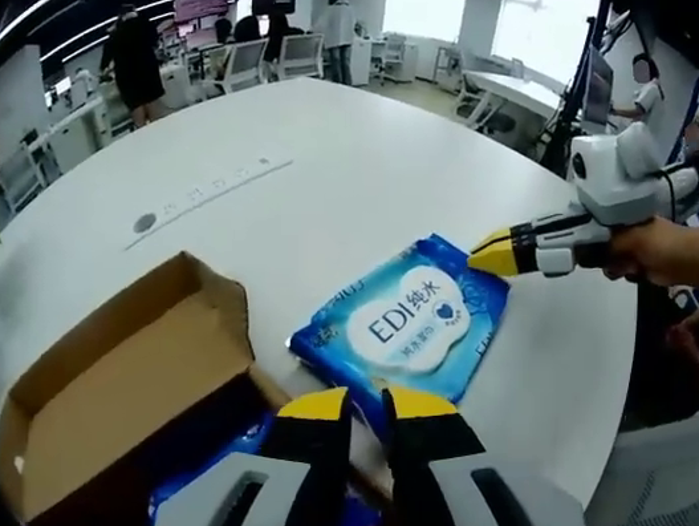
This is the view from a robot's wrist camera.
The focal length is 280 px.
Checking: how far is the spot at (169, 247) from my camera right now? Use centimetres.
Maybe 29.2 cm.
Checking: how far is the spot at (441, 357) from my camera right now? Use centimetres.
Maybe 18.9 cm.
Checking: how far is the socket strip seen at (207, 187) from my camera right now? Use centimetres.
Maybe 37.4 cm.
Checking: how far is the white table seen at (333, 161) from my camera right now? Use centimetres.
Maybe 42.6 cm.
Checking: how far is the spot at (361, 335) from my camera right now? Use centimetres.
Maybe 19.6 cm.
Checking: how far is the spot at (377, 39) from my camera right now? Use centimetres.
Maybe 355.5 cm.
